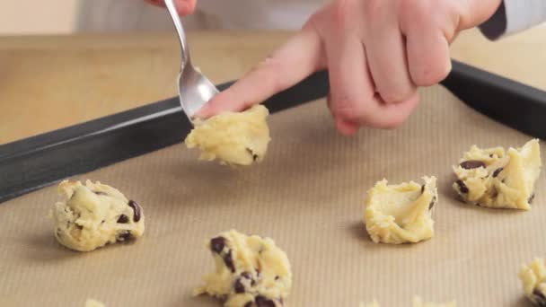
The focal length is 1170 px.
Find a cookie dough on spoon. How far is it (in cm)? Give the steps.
Position in the image: (233, 136)
Edge pixels: (186, 143), (268, 131)
Size in the image = sqrt((268 - 186)^2 + (143 - 131)^2) = 83 px
Actual size: about 4.2 cm
Distance = focal length * actual size / size in the image = 1170 * 4.2 / 83 = 59.2 cm
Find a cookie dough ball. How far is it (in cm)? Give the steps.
Position in the image: (94, 216)
Edge pixels: (50, 212), (144, 220)
Size in the image = sqrt((144 - 50)^2 + (220 - 212)^2) = 94 px
Actual size: about 4.4 cm
Distance = focal length * actual size / size in the image = 1170 * 4.4 / 94 = 54.8 cm
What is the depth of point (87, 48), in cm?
75.8
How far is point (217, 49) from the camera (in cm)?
76.1
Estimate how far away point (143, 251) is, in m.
0.55
